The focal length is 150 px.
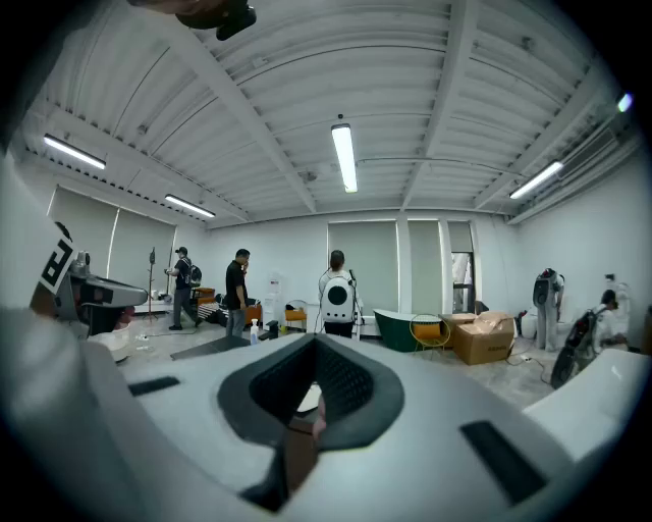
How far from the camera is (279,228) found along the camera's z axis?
377.6 cm

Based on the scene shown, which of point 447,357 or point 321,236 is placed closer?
point 447,357

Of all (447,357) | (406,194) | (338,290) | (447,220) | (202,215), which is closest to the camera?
(338,290)

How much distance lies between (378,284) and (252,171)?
126.44 inches

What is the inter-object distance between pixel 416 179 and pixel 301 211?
2387 mm

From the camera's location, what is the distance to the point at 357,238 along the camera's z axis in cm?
335.4

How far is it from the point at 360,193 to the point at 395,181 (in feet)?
2.330

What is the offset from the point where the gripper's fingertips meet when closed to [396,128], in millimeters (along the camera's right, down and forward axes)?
(944, -1588, 1240)

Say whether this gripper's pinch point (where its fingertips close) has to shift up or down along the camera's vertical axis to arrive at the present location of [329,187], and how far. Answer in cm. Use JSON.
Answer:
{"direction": "up", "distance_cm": 141.0}

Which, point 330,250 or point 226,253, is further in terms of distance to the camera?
point 226,253

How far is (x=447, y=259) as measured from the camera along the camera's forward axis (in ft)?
8.791

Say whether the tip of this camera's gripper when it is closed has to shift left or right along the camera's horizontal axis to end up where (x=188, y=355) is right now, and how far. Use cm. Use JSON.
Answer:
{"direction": "left", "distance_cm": 66.7}

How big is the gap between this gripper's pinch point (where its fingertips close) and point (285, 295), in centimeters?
354.8

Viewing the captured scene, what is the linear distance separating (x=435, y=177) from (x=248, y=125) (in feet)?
9.421

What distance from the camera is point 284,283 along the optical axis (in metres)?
3.542

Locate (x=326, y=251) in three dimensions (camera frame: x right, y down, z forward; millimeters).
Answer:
(220, -201, 3420)

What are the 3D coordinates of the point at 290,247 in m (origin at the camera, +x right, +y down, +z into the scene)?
(-0.619, -0.313, 3.635)

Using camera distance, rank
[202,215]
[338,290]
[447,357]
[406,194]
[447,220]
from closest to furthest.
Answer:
[338,290] → [447,357] → [406,194] → [447,220] → [202,215]

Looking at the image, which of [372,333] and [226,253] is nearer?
[372,333]

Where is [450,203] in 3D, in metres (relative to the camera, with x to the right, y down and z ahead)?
(2.854, -1.211, 2.541)

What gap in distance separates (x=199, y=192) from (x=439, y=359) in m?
4.998

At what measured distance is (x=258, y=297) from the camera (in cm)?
366.0

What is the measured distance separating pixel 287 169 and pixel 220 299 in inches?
150.92

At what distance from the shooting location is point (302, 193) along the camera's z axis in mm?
2569

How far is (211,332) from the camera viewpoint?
2598mm

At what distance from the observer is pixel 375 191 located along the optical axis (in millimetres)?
2721

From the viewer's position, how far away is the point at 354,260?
330.2cm
